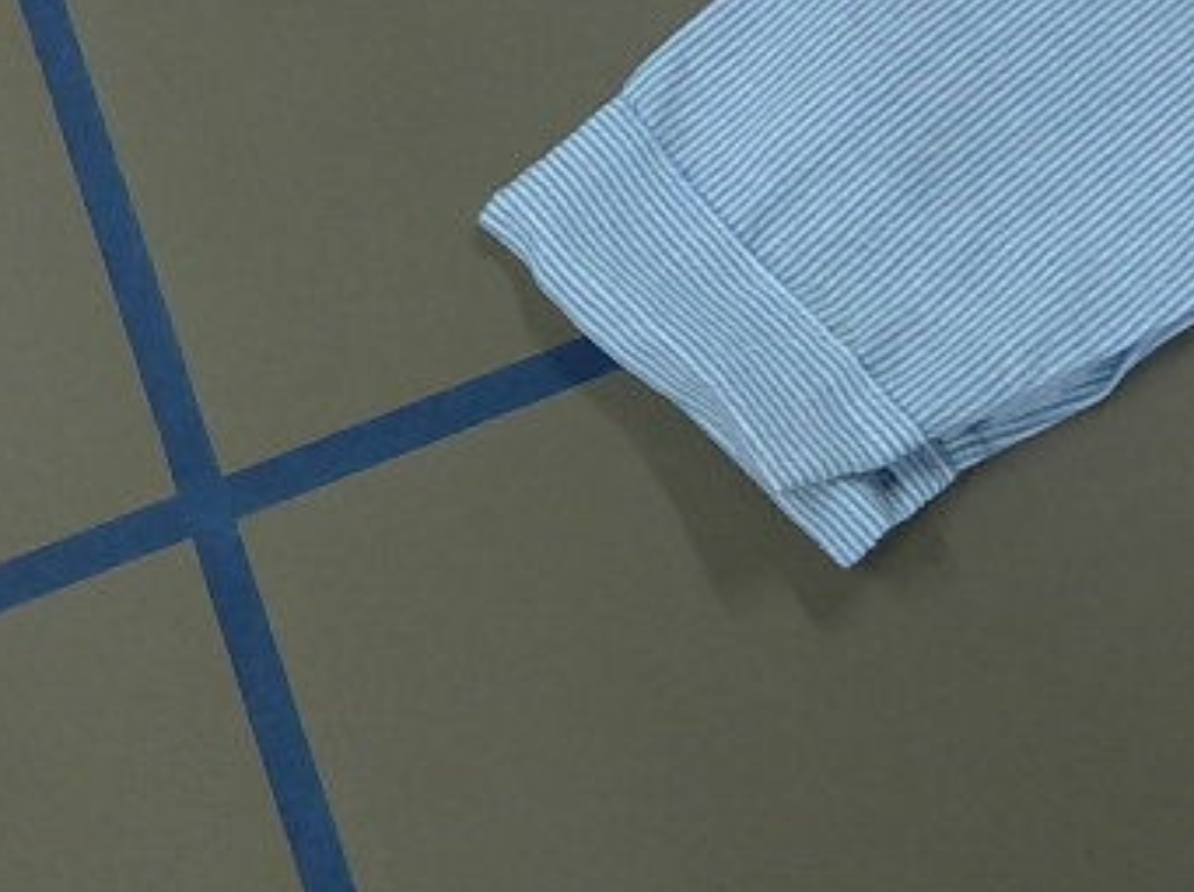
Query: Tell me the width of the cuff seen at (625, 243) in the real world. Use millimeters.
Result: 36mm
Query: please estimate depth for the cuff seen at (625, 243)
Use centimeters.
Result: 36.4cm
